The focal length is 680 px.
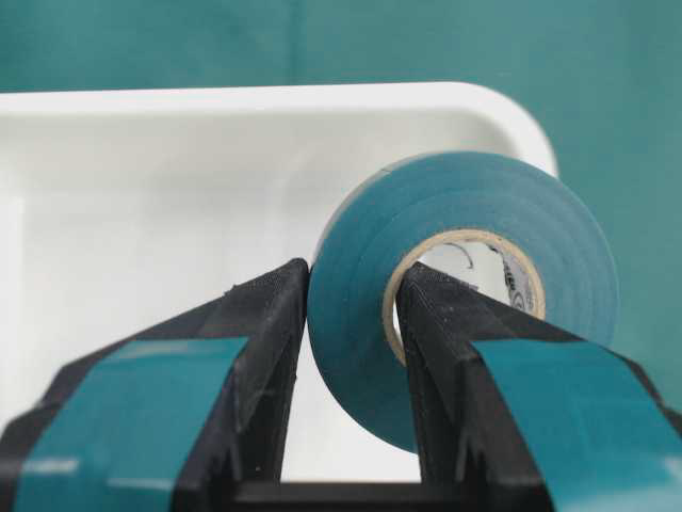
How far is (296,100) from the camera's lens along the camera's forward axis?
0.220 meters

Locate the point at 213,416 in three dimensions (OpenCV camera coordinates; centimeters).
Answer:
(-1.3, 1.8, 7.4)

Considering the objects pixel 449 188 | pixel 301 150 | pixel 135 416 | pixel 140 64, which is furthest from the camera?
pixel 140 64

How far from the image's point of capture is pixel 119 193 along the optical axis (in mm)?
264

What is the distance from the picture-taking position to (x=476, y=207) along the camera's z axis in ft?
0.432

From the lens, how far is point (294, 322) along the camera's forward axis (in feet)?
0.420

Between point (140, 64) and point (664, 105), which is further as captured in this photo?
point (140, 64)

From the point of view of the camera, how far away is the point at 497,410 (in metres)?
0.075

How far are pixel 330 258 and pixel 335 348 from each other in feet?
0.059

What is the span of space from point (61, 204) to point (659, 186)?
0.741 feet

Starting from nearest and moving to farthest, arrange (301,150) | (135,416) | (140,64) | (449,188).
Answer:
1. (135,416)
2. (449,188)
3. (301,150)
4. (140,64)

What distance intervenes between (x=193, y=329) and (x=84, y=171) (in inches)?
6.80

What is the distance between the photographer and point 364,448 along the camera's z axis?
24.2 cm

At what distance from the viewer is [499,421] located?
73 mm

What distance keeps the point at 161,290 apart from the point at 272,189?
0.187 feet

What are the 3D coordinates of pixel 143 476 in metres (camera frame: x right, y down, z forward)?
(-0.018, 0.021, 0.064)

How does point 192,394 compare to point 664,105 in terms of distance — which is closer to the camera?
point 192,394

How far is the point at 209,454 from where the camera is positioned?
0.228 ft

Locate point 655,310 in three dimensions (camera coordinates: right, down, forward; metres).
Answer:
(0.114, 0.021, 0.238)

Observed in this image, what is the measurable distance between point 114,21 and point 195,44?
0.118ft

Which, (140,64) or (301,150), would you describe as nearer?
(301,150)

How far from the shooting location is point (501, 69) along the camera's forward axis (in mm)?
255

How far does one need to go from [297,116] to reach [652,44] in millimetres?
137
